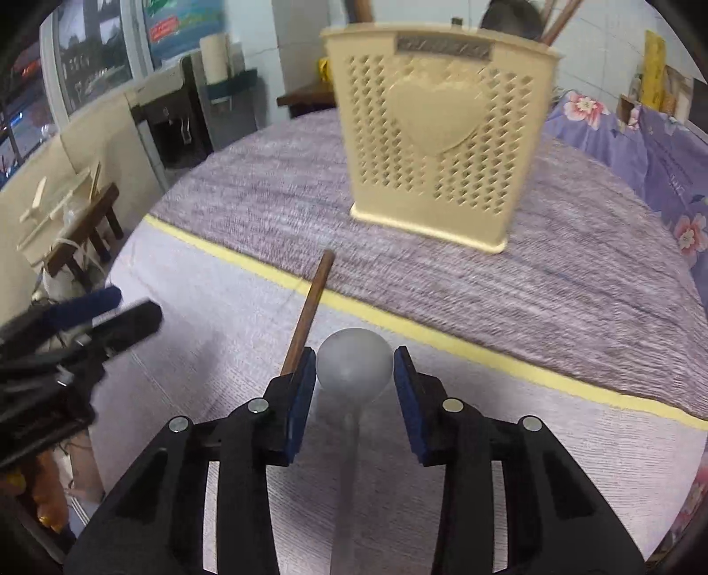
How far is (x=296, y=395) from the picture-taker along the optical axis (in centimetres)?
8.5

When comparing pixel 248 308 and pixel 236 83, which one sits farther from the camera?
pixel 236 83

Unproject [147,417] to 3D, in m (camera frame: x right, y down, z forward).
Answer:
(-0.136, 0.087, 0.124)

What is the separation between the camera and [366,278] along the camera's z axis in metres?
0.18

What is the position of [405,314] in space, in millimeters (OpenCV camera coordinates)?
(31, 18, 164)

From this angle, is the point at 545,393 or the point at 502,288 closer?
the point at 545,393

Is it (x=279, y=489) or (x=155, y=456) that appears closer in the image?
(x=155, y=456)

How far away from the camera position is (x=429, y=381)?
0.312 ft

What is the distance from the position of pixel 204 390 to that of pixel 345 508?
0.10 m

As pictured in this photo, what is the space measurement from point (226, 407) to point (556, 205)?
13.60 inches

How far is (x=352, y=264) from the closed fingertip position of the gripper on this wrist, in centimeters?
8.3

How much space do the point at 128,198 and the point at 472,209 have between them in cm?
110.9

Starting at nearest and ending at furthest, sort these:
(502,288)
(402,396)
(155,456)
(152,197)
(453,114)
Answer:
(155,456)
(402,396)
(453,114)
(502,288)
(152,197)

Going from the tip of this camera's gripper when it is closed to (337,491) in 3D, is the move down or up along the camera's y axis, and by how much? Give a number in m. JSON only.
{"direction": "down", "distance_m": 0.061}

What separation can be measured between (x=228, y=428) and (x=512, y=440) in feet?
0.28

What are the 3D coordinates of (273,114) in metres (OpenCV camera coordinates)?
(-0.301, -0.633, 0.830)

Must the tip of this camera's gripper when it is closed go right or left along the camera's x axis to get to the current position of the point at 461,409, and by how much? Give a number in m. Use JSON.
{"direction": "right", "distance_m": 0.032}

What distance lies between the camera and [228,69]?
0.55 meters

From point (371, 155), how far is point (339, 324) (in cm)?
11.8

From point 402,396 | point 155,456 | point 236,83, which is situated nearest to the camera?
point 155,456

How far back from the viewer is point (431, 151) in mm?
152

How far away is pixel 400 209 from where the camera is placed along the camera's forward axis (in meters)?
0.20

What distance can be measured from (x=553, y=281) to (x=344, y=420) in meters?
0.18

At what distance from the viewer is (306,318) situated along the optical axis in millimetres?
164

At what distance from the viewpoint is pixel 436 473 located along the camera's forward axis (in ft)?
0.34

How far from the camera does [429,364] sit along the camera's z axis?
0.465 feet

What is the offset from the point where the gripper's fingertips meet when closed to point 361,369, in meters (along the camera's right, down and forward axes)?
(0.002, 0.001, -0.012)
